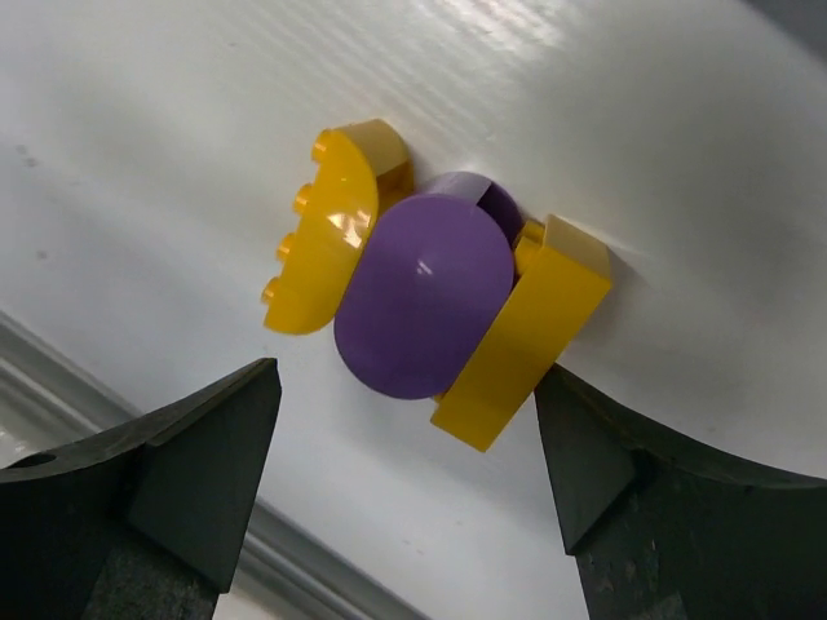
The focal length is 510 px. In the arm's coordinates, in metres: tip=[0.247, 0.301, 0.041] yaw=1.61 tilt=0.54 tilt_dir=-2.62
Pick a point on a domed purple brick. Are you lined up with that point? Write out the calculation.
Domed purple brick: at (419, 302)
Where the gripper would land: (404, 371)
Error right in the image ≈ 0.007 m
Error up in the image ≈ 0.025 m
Image right, in the arm's axes = (cos(yaw), sin(yaw)) = (cos(1.61), sin(1.61)) = (-0.039, 0.999)
Image up, in the arm's axes = (-sin(yaw), cos(yaw)) = (-0.999, -0.039)
Move = error right · image right + error up · image up = 0.007 · (-0.039, 0.999) + 0.025 · (-0.999, -0.039) = (-0.025, 0.006) m
New position = tip + move = (0.247, 0.301) + (-0.025, 0.006) = (0.222, 0.307) m
Length of the move = √((-0.025)² + 0.006²) = 0.026 m
Lined up (within 0.02 m)? 0.026 ≥ 0.02, so no
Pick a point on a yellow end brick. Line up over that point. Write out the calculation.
Yellow end brick: at (523, 336)
Where the gripper would land: (404, 371)
Error right in the image ≈ 0.034 m
Error up in the image ≈ 0.019 m
Image right, in the arm's axes = (cos(yaw), sin(yaw)) = (cos(1.61), sin(1.61)) = (-0.039, 0.999)
Image up, in the arm's axes = (-sin(yaw), cos(yaw)) = (-0.999, -0.039)
Move = error right · image right + error up · image up = 0.034 · (-0.039, 0.999) + 0.019 · (-0.999, -0.039) = (-0.020, 0.033) m
New position = tip + move = (0.247, 0.301) + (-0.020, 0.033) = (0.227, 0.334) m
Length of the move = √((-0.020)² + 0.033²) = 0.039 m
Lined up before moving (within 0.02 m)? 0.039 ≥ 0.02, so no
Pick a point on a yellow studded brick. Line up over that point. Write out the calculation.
Yellow studded brick: at (324, 226)
Where the gripper would land: (404, 371)
Error right in the image ≈ -0.018 m
Error up in the image ≈ 0.044 m
Image right, in the arm's axes = (cos(yaw), sin(yaw)) = (cos(1.61), sin(1.61)) = (-0.039, 0.999)
Image up, in the arm's axes = (-sin(yaw), cos(yaw)) = (-0.999, -0.039)
Move = error right · image right + error up · image up = -0.018 · (-0.039, 0.999) + 0.044 · (-0.999, -0.039) = (-0.043, -0.020) m
New position = tip + move = (0.247, 0.301) + (-0.043, -0.020) = (0.204, 0.281) m
Length of the move = √((-0.043)² + (-0.020)²) = 0.047 m
Lined up before moving (within 0.02 m)? 0.047 ≥ 0.02, so no
